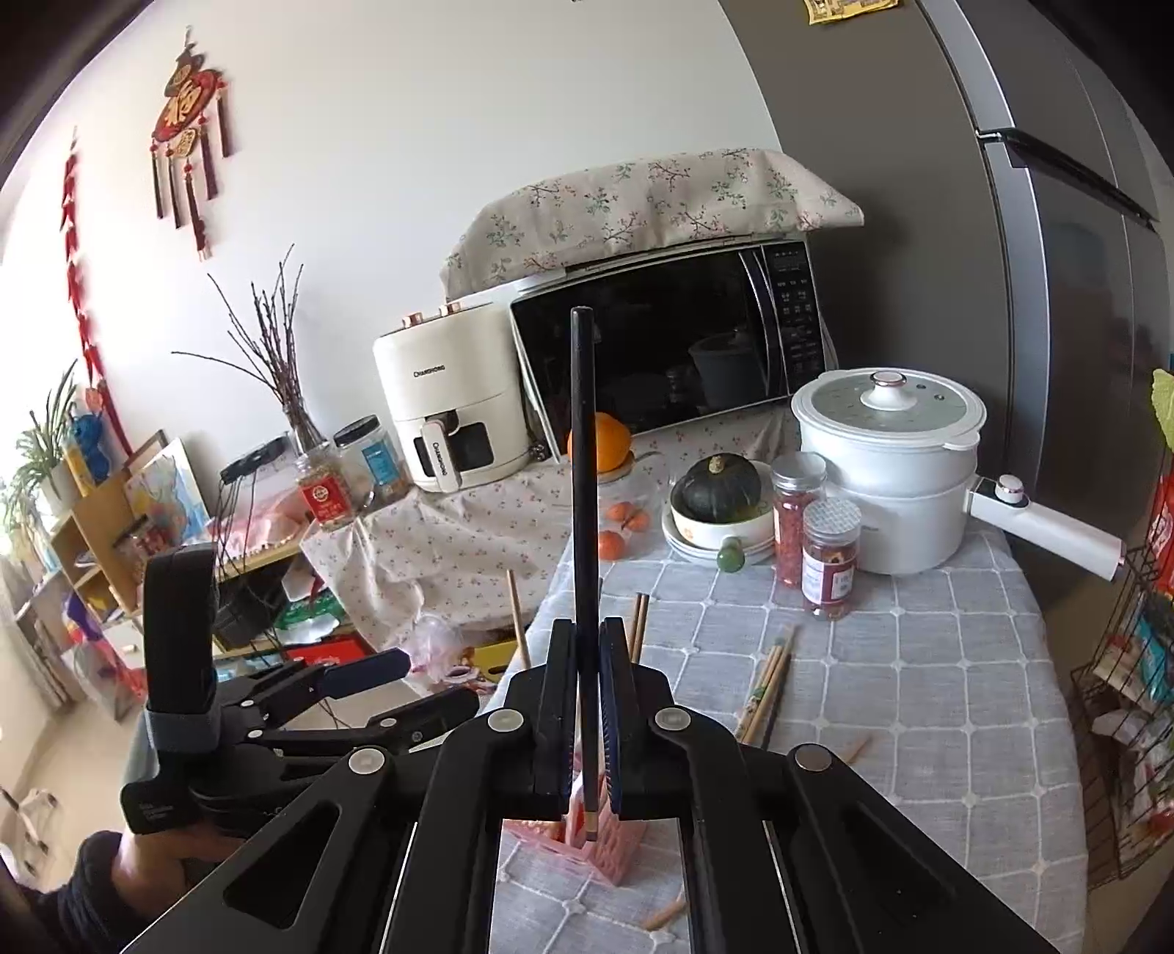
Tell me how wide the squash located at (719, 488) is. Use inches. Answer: Something like 4.2 inches.
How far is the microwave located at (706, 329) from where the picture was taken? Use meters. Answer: Around 0.585 meters.
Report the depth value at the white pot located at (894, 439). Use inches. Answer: Roughly 13.3 inches from the viewpoint.
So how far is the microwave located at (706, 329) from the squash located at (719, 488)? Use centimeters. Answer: 24.3 centimeters or so.
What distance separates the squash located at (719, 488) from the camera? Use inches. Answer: About 20.1 inches from the camera.
